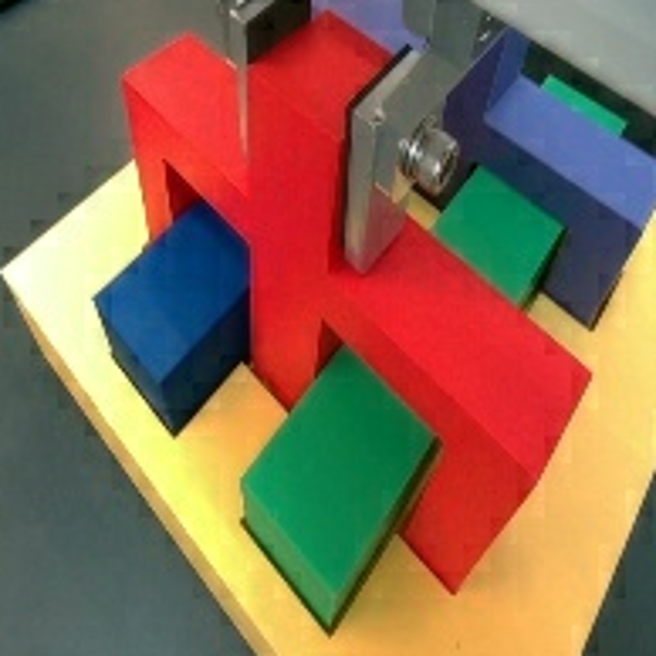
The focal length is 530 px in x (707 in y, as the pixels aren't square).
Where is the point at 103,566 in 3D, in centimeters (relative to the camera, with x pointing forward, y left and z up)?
(21.6, 9.4, -7.5)

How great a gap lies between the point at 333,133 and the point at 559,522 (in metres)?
0.130

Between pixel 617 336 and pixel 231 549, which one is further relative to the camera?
pixel 617 336

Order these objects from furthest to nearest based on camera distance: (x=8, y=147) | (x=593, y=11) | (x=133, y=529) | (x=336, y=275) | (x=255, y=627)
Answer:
(x=8, y=147)
(x=133, y=529)
(x=255, y=627)
(x=336, y=275)
(x=593, y=11)

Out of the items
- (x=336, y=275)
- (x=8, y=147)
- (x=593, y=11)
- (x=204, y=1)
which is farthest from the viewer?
(x=204, y=1)

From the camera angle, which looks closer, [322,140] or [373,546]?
[322,140]

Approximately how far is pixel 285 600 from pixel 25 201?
0.799 ft

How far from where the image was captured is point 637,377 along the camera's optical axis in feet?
0.688

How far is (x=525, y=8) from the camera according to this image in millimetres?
70

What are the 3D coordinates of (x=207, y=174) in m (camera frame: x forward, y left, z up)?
(0.163, 0.038, 0.036)

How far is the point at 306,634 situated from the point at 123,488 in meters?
0.110

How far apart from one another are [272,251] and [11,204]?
222mm

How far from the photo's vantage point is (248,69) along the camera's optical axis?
126 mm

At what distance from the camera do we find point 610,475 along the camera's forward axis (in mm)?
192

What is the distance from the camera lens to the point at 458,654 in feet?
0.536

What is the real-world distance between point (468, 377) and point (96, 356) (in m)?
0.140

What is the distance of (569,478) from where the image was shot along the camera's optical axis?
19.0 centimetres

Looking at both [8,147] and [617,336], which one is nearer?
[617,336]

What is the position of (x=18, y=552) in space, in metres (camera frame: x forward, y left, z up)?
(0.216, 0.131, -0.072)

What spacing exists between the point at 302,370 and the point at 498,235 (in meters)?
0.084

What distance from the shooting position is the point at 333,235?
0.442ft

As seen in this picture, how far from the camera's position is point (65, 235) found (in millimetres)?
222

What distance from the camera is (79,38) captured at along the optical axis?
36.5 cm
